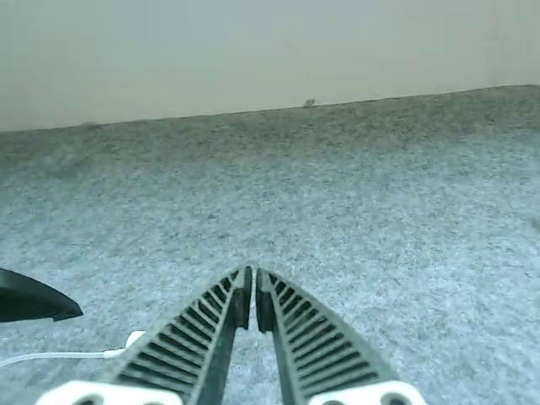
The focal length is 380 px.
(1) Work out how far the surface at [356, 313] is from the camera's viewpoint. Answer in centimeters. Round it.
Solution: ~23cm
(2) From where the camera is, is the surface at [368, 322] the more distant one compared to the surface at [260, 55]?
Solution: No
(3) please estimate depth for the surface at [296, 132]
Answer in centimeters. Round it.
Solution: ~40cm
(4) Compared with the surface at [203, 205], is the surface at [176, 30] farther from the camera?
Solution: Yes
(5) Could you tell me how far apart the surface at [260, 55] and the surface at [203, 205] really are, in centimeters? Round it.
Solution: ~19cm
